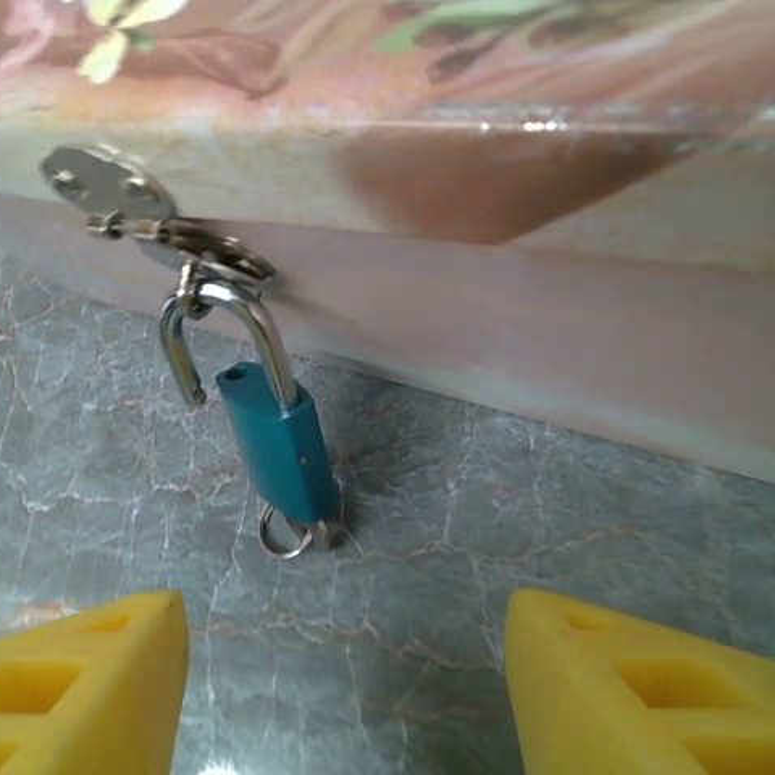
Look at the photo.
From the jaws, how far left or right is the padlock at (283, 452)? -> Left 0.011 m
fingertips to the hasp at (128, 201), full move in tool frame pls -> Left 0.028 m, up 0.058 m, forward 0.014 m
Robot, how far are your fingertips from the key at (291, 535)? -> 0.046 m
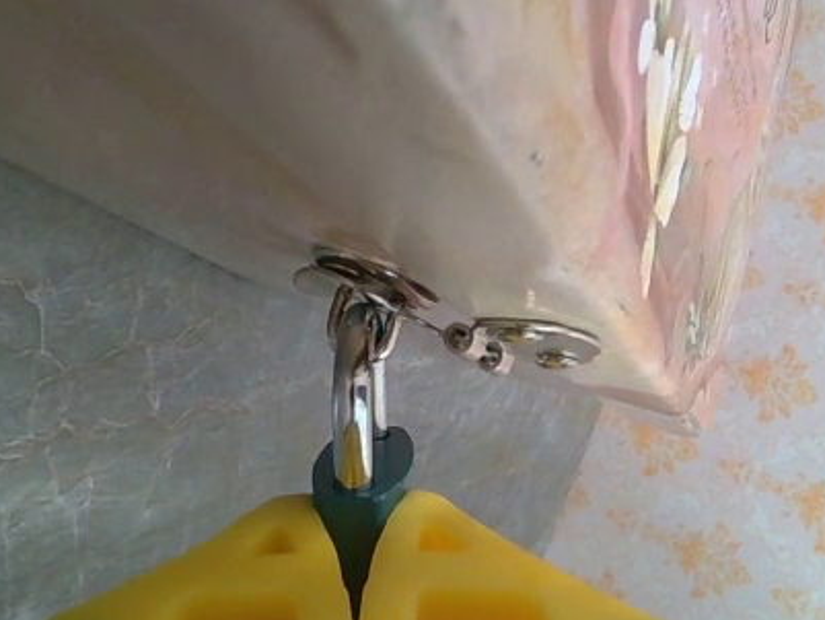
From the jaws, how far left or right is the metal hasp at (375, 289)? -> Right 0.002 m
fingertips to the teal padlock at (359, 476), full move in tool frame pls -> Right 0.000 m, up 0.011 m, back 0.000 m
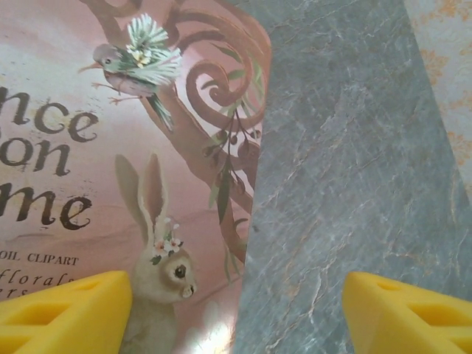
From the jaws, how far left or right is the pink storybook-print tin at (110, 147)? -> Left 0.044 m
